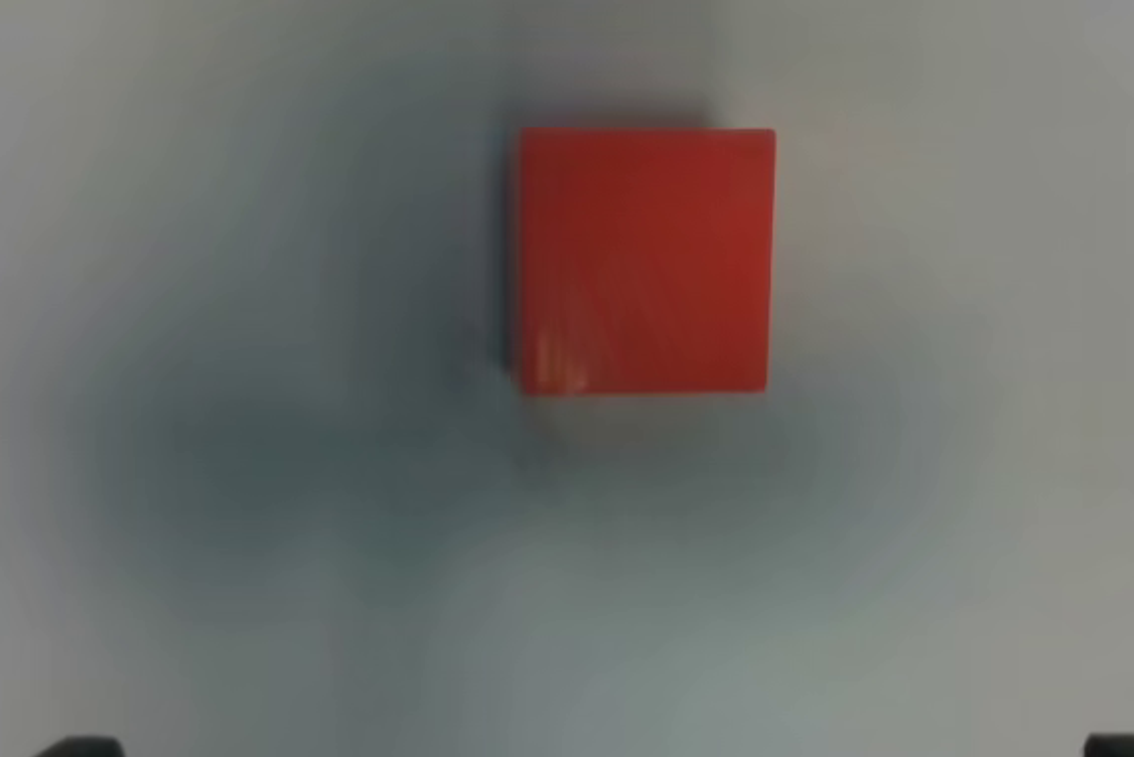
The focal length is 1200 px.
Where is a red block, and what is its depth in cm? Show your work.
Pixel: (646, 223)
Opposite edges: (645, 132), (645, 392)
Apparent size = 392 - 132 = 260 px
Physical size ≈ 4.1 cm
Distance from the camera = focal length × physical size / apparent size = 1200 × 4.1 / 260 = 18.9 cm
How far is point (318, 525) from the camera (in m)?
0.237
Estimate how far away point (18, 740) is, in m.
0.238
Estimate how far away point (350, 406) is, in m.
0.235
